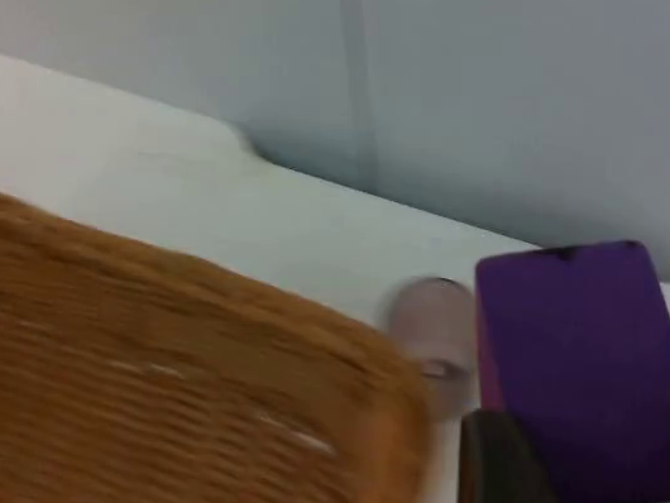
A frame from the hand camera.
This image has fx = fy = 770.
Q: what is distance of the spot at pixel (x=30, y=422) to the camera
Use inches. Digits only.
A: 21.1
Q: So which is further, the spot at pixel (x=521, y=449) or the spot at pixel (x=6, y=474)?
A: spot at pixel (x=6, y=474)
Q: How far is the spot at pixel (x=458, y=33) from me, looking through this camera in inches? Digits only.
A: 20.8
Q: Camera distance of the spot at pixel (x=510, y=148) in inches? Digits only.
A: 23.7
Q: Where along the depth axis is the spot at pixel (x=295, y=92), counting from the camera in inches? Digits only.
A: 26.0
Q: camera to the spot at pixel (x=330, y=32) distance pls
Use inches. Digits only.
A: 22.9
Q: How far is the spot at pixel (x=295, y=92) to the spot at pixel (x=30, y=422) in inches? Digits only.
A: 13.2
